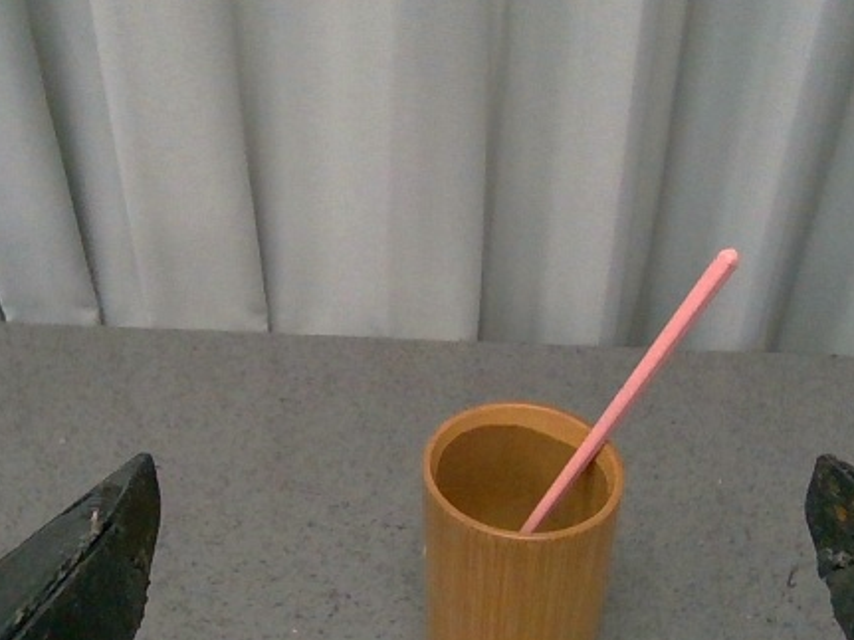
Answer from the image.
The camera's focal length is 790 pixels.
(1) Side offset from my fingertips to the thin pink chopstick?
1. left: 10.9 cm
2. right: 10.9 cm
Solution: 2
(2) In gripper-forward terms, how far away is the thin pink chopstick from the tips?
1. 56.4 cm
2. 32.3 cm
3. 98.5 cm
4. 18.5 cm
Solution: 4
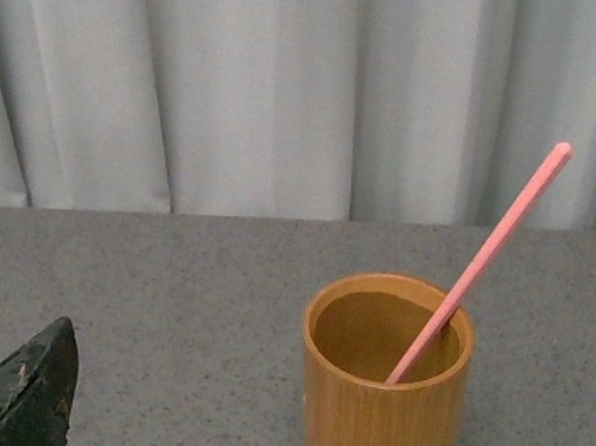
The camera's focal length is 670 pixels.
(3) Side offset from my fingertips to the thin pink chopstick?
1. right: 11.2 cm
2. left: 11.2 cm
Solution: 1
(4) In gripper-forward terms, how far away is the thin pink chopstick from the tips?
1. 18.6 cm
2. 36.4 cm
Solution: 1
